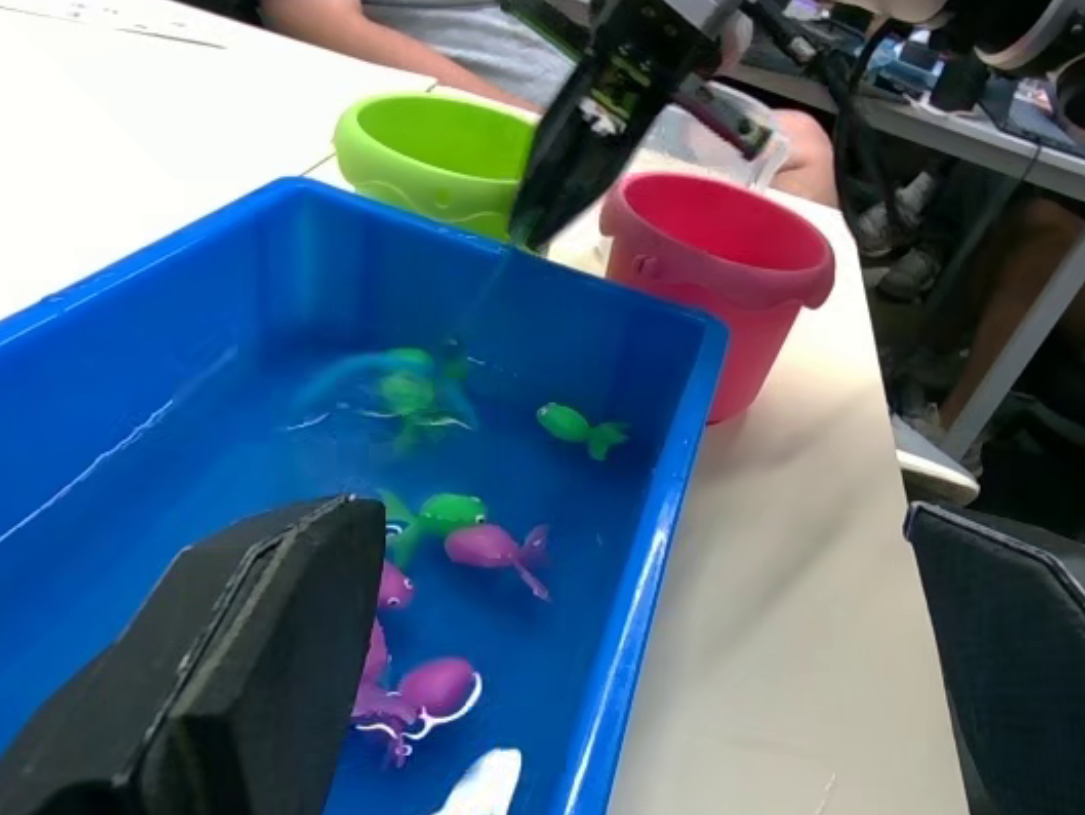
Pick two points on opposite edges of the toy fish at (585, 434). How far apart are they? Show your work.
Real span ≈ 3.6 cm
Edge pixels: (539, 420), (617, 444)
Apparent span = √((617 − 539)² + (444 − 420)²) = 82 px
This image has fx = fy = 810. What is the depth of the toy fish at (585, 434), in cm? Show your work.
Distance from the camera = focal length × real span ÷ apparent span = 810 × 3.6 ÷ 82 = 35.6 cm
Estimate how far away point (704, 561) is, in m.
0.339
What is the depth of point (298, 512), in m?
0.081
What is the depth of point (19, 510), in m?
0.226
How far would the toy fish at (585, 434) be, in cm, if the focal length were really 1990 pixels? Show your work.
Distance from the camera = focal length × real span ÷ apparent span = 1990 × 3.6 ÷ 82 = 87.4 cm
